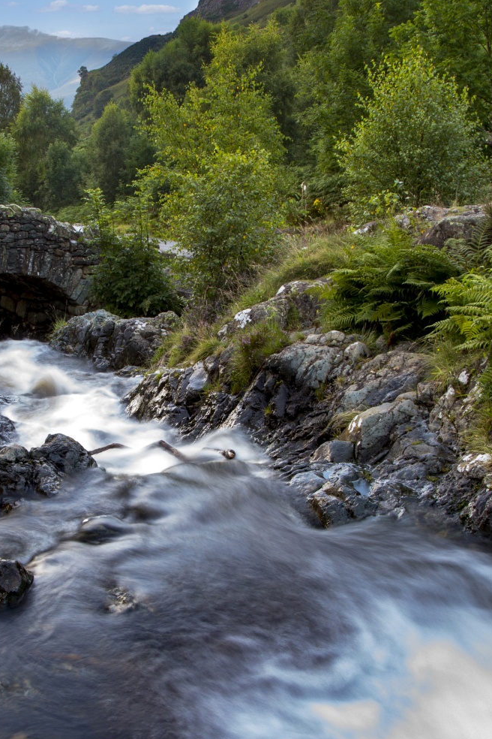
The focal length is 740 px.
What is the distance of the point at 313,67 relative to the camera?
1883 inches

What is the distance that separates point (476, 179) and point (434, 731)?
13919 mm

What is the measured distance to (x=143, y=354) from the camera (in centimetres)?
1694

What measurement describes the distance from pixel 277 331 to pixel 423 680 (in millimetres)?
6886

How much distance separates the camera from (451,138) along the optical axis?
16.8 m

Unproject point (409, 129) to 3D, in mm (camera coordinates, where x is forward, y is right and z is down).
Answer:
(16701, 3462, -5123)

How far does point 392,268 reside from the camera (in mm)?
10409

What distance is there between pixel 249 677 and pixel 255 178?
12.4 meters

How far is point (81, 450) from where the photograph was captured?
1020 cm

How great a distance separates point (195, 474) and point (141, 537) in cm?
188

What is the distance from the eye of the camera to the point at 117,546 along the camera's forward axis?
7.80m

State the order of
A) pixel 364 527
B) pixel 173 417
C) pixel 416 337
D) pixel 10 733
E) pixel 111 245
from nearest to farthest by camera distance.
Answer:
pixel 10 733 → pixel 364 527 → pixel 416 337 → pixel 173 417 → pixel 111 245

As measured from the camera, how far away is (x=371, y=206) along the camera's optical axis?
1580 cm

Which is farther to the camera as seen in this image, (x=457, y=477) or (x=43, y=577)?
(x=457, y=477)

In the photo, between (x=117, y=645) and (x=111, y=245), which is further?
(x=111, y=245)

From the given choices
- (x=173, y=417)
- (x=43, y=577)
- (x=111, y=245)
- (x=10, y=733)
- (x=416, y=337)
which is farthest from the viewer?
(x=111, y=245)

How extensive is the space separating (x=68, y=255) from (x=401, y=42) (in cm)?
2419

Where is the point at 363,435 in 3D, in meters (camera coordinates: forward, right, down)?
(9.48, 1.45, 0.84)

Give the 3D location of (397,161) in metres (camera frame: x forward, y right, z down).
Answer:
(16.81, 3.24, -4.48)

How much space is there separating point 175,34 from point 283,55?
2366 centimetres

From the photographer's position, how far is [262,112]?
46.7 m

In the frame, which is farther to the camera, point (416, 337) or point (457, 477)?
point (416, 337)

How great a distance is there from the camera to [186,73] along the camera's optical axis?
2781 inches
